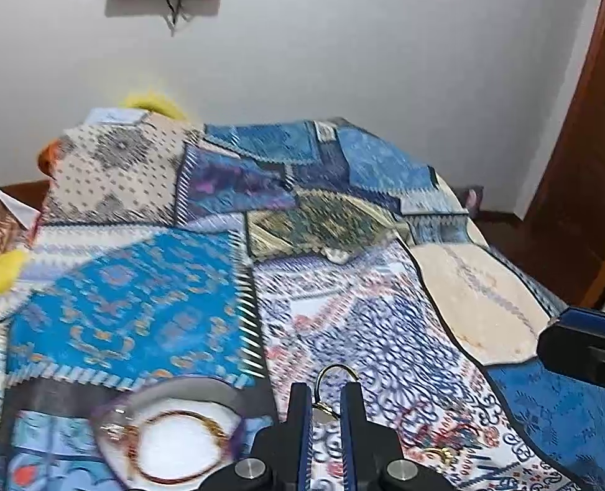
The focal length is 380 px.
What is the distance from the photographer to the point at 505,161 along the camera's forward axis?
6.301 ft

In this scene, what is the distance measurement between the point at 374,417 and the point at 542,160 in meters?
2.276

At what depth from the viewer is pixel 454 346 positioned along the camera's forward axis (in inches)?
11.37

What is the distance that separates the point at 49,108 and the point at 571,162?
2.482 meters

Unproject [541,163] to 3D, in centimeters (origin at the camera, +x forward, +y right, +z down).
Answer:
(192.9, 139.9, -54.2)

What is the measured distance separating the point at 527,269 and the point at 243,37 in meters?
1.868

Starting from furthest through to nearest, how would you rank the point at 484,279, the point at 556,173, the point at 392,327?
the point at 556,173
the point at 484,279
the point at 392,327

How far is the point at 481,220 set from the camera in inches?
83.85

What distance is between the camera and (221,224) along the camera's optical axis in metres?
0.497

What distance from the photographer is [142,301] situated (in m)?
0.316

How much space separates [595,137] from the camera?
4.990ft

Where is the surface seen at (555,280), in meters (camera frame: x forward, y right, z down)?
(1.767, 1.385, 0.151)

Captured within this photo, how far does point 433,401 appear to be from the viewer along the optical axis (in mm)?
226

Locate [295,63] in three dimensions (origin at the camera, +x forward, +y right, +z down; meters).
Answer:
(1.386, -0.036, -0.718)

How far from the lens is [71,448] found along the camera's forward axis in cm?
19.2

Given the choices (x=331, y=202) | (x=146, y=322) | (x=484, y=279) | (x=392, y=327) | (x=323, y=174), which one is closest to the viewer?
(x=392, y=327)

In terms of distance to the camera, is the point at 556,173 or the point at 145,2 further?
the point at 556,173

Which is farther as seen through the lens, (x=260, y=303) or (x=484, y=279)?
(x=484, y=279)

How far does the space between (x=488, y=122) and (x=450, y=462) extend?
194.2 centimetres

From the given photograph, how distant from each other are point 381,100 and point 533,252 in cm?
128.3

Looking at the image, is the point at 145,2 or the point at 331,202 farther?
the point at 145,2

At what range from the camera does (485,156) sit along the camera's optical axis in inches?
73.67

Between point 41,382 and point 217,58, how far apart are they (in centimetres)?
134.7
